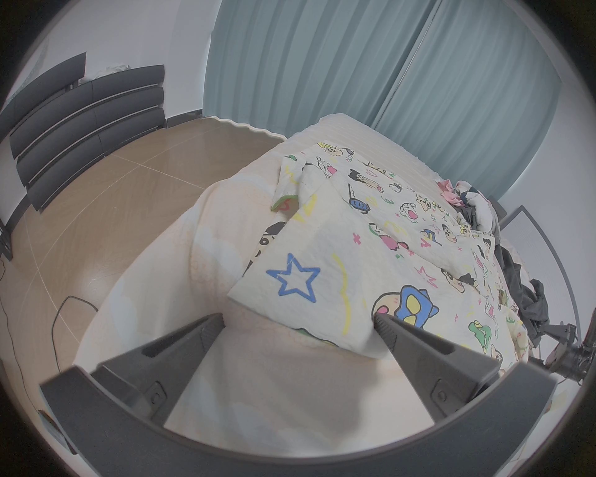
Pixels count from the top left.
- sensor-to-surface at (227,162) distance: 35.2 in
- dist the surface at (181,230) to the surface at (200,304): 2.1 in
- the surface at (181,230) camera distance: 3.9 in
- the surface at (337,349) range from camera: 3.1 in
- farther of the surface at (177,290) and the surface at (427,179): The surface at (427,179)
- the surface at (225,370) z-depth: 2.4 in
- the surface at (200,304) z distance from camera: 3.1 in
